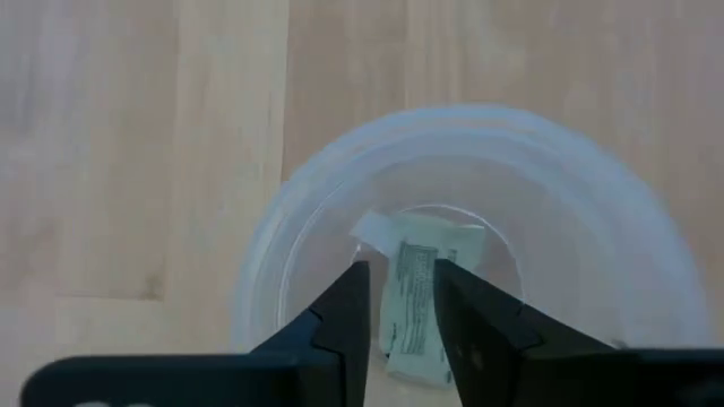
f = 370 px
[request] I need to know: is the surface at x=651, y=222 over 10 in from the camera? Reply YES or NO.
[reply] NO
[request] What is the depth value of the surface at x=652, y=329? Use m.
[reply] 0.128
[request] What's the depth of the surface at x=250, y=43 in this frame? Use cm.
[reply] 14.8
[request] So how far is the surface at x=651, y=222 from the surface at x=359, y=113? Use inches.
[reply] 4.5
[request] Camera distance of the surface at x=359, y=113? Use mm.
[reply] 142
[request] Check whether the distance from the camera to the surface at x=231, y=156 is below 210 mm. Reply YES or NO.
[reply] YES
